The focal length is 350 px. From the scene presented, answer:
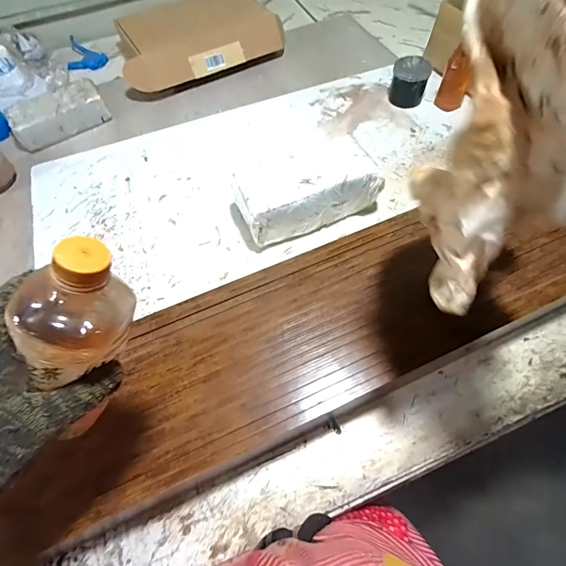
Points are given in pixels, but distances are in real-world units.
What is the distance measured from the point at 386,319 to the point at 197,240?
372mm

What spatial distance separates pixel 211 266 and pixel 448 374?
412mm

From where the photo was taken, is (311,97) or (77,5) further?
(77,5)

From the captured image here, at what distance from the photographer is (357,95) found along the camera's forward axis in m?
0.857

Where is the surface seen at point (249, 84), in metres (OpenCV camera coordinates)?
(-0.088, -0.520, 0.924)

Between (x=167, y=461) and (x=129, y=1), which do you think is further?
(x=129, y=1)

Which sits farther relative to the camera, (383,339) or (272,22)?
(272,22)

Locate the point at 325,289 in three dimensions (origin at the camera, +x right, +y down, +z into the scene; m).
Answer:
(0.059, 0.009, 0.487)

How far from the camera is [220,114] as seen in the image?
0.855 m

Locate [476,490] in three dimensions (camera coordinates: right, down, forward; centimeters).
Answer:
(61.9, 66.6, 113.4)

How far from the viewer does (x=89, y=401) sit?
0.240 meters

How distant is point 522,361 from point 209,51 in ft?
3.071

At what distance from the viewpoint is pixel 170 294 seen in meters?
0.598

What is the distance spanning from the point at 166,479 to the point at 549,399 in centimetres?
49.4

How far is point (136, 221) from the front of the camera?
69.5 centimetres

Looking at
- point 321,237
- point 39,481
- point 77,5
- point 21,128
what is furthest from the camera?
point 77,5

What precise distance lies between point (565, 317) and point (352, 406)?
0.359 meters

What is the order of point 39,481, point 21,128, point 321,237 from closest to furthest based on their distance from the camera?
point 39,481 → point 321,237 → point 21,128

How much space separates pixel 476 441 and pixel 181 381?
386 mm

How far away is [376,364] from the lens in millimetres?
424

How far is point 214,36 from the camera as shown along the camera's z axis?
0.873 m

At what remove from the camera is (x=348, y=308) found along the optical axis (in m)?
0.470

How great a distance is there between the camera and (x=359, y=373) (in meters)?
0.421
